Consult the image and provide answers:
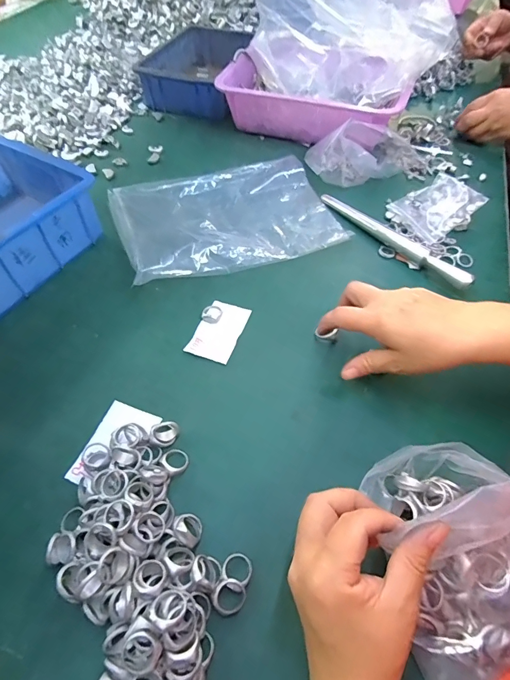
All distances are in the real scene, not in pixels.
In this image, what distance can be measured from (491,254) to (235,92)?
0.457m

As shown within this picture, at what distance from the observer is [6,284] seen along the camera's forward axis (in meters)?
0.424

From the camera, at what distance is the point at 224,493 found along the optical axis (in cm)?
32.6

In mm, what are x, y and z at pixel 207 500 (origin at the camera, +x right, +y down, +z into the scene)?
(-40, 136, 321)

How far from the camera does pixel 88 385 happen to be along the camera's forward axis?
1.264 ft

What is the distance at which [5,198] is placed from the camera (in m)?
0.567

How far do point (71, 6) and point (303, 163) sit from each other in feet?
3.286

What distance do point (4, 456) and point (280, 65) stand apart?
2.280ft

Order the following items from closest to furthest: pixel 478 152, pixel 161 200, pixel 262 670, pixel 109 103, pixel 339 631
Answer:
pixel 339 631
pixel 262 670
pixel 161 200
pixel 478 152
pixel 109 103

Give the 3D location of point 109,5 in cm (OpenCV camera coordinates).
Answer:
(-38.1, -87.5, 99.5)

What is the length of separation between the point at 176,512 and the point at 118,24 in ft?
3.829

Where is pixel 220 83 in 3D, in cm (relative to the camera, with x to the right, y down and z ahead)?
(-5.7, -41.7, 61.8)

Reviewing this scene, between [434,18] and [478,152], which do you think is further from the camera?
[478,152]

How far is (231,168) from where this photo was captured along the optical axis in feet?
2.045

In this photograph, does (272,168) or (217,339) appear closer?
(217,339)

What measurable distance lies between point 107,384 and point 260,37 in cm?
57.8

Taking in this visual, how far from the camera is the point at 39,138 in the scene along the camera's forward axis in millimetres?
607

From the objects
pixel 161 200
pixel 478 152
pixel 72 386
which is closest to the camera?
pixel 72 386

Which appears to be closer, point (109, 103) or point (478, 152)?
point (478, 152)

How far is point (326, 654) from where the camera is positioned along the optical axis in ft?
0.687

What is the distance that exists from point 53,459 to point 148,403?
9.5 centimetres

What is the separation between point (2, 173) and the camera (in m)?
0.544

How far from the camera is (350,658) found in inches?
7.98
